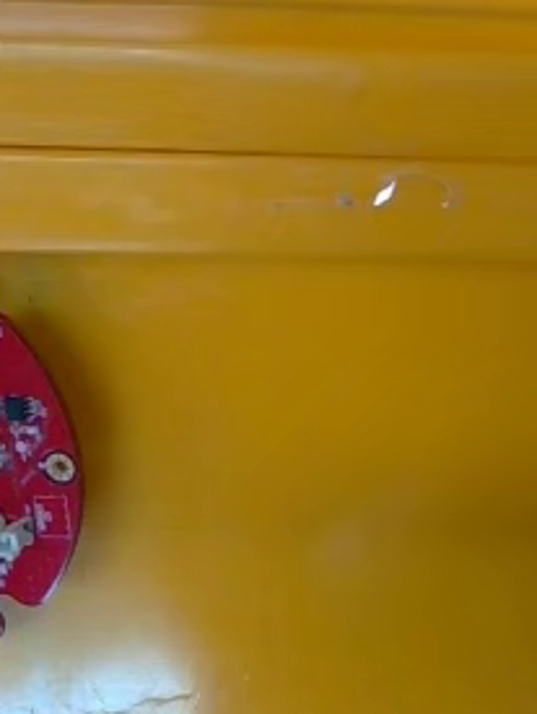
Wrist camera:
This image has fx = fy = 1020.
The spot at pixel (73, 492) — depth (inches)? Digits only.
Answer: 8.6
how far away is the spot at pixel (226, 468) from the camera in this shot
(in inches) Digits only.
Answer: 9.1
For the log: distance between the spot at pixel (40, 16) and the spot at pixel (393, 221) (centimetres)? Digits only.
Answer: 9.5
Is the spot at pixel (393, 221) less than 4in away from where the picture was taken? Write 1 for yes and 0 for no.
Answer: 0
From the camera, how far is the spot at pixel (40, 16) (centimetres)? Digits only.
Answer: 20.0
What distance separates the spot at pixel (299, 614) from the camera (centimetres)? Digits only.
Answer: 24.4
